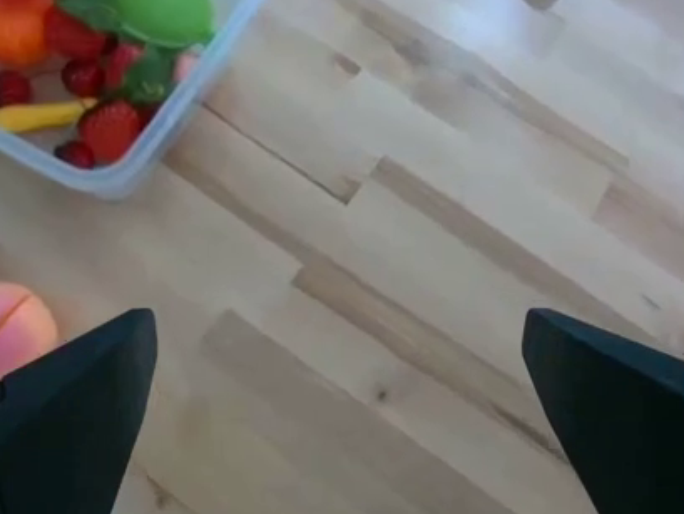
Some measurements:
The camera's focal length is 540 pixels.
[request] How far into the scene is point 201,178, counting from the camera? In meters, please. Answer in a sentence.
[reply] From the viewpoint of this photo, point 201,178 is 0.308 meters away.
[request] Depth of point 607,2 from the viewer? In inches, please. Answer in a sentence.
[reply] Point 607,2 is at a depth of 16.2 inches.
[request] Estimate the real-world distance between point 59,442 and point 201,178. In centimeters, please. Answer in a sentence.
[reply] Taking depth into account, point 59,442 and point 201,178 are 25.4 centimeters apart.
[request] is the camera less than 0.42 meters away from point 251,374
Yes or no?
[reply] yes
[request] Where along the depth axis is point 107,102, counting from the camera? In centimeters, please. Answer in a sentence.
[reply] From where the picture was taken, point 107,102 is about 28.1 centimeters away.
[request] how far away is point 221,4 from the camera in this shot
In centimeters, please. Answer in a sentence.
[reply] The depth of point 221,4 is 34.5 centimeters.
